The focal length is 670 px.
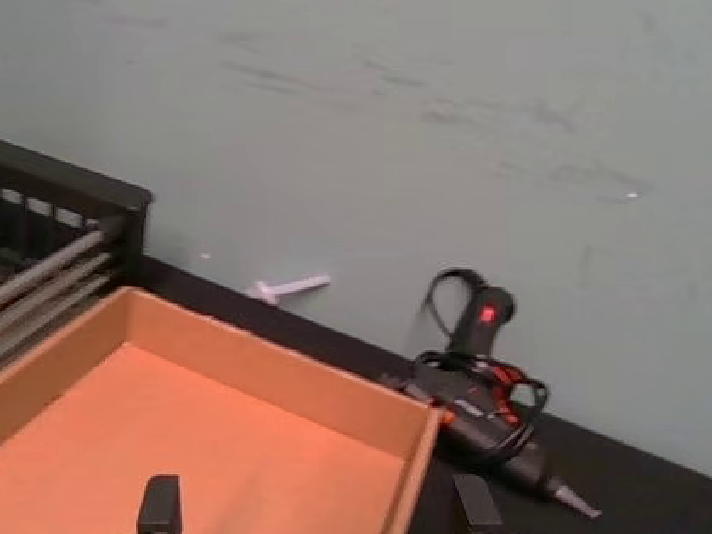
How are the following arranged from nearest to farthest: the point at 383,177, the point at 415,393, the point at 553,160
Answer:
the point at 415,393
the point at 553,160
the point at 383,177

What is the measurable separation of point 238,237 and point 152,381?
14.9 centimetres

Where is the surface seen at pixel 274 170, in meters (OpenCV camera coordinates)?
(-0.058, -0.067, 0.470)

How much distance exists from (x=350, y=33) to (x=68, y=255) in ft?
0.71

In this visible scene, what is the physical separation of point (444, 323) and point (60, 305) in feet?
0.83

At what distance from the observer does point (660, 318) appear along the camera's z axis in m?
0.42

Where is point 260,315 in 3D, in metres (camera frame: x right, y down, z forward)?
(-0.069, 0.035, 0.481)

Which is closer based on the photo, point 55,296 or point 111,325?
point 55,296

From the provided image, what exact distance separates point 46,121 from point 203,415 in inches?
11.67

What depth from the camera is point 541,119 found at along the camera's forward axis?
0.40 meters

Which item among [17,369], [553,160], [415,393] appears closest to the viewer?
[17,369]

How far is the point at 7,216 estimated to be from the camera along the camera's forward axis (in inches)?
17.14

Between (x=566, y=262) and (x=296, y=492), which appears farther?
(x=566, y=262)

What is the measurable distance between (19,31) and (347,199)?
0.29m

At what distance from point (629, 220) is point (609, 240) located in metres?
0.02

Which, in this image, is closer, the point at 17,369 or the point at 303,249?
the point at 17,369

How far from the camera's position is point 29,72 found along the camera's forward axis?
1.663 feet

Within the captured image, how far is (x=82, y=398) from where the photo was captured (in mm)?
357

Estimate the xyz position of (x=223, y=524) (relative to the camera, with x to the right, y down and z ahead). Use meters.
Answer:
(-0.063, 0.122, 0.308)

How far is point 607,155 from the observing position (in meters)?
0.40

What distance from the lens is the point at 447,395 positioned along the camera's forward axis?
15.08 inches

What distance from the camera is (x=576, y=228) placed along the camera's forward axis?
0.42 metres

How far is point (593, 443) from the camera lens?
44.0 centimetres
